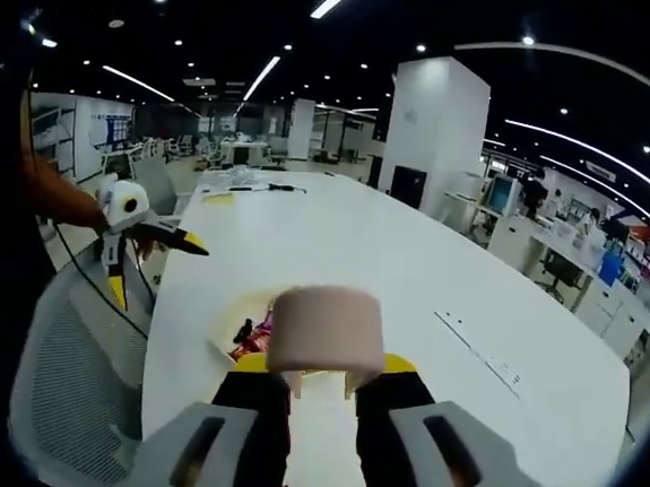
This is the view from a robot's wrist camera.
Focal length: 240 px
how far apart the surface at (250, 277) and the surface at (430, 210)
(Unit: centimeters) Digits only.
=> 284.9
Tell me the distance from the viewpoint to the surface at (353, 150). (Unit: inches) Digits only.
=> 233.6
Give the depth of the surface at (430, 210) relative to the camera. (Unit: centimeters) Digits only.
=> 286.7
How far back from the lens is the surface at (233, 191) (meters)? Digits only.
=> 1.120
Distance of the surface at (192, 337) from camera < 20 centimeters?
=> No.
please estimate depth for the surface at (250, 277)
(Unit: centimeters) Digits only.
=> 51.4
